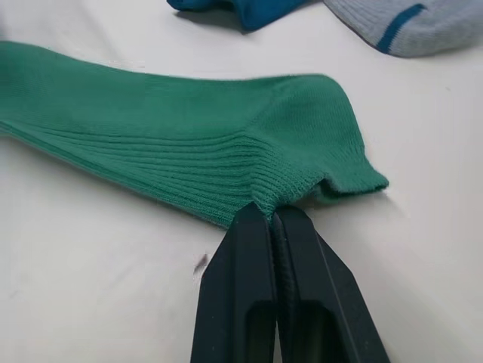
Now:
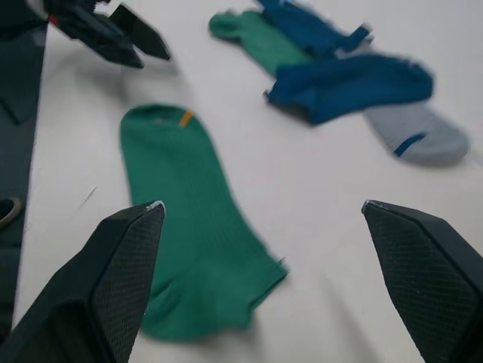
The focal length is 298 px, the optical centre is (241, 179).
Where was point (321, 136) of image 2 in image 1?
[263, 42]
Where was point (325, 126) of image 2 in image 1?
[268, 28]
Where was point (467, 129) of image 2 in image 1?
out of view
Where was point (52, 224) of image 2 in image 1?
out of view
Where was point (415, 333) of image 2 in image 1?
on the gripper
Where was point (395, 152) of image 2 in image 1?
[379, 43]
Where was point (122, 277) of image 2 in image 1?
on the gripper
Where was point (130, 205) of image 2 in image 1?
out of view
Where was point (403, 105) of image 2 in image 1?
out of view
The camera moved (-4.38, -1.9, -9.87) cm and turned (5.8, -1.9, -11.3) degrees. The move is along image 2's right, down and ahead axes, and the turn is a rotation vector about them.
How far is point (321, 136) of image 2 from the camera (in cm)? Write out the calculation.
In image 1: (263, 42)
Lens distortion: small
Corrected for the turn = (263, 42) rotated by (-5.8, 1.9, 11.3) degrees = (295, 84)
Disparity in y = 84 - 136 = -52 px
Pixels from centre = 84 - 179 = -95 px
Depth = (focal length · move down - pixels from centre · move ahead) / disparity = (298 · (-1.9) - (-95) · (-9.87)) / (-52) = (-566.2 - 937.65) / (-52) = -1503.85 / (-52) = 28.9 cm
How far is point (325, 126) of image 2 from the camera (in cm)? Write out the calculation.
In image 1: (268, 28)
Lens distortion: small
Corrected for the turn = (268, 28) rotated by (-5.8, 1.9, 11.3) degrees = (302, 72)
Disparity in y = 72 - 126 = -54 px
Pixels from centre = 72 - 179 = -107 px
Depth = (focal length · move down - pixels from centre · move ahead) / disparity = (298 · (-1.9) - (-107) · (-9.87)) / (-54) = (-566.2 - 1056.09) / (-54) = -1622.29 / (-54) = 30.0 cm
